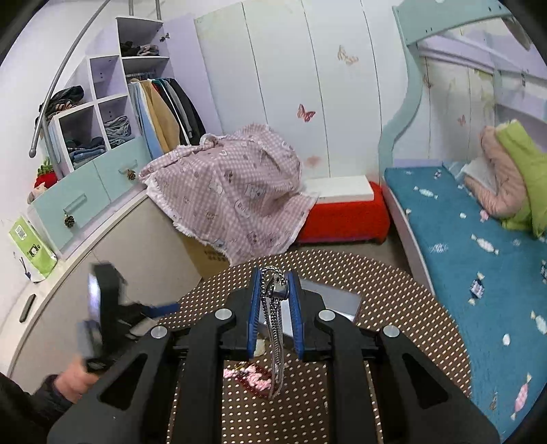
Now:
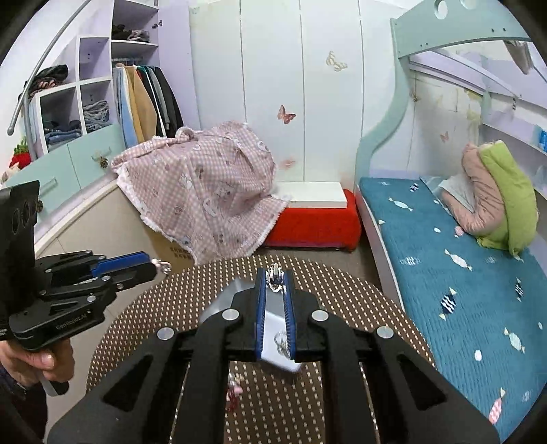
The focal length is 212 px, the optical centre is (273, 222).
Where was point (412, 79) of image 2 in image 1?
[423, 65]
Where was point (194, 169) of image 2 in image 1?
[223, 174]
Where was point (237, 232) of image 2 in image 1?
[270, 232]
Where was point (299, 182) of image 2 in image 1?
[326, 178]
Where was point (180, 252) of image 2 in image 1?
[214, 255]
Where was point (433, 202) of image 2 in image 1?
[457, 187]
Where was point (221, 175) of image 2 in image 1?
[250, 178]
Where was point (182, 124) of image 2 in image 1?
[204, 131]
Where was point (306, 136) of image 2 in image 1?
[328, 132]
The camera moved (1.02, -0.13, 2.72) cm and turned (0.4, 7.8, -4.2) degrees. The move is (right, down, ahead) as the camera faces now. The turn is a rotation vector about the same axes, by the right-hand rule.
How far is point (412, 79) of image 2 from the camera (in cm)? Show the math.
Match in image 1: (423, 65)
Lens distortion: too large to triangulate
Depth by eye: about 94.4 cm
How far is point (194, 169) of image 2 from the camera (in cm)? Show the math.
Match in image 1: (223, 174)
Lens distortion: too large to triangulate
Depth by eye: about 78.4 cm
